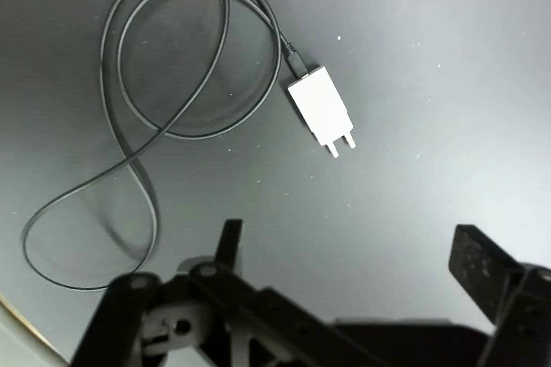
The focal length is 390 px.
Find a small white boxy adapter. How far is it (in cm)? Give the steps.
Pixel: (314, 93)
Opposite edges: (305, 75), (338, 138)
Size in the image = √((338 - 305)² + (138 - 75)²) = 71 px
Physical size ≈ 6.8 cm
Distance = focal length · physical size / size in the image = 390 · 6.8 / 71 = 37.4 cm
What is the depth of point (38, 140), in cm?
39.9
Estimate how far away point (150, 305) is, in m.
0.099
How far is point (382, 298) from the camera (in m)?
0.474
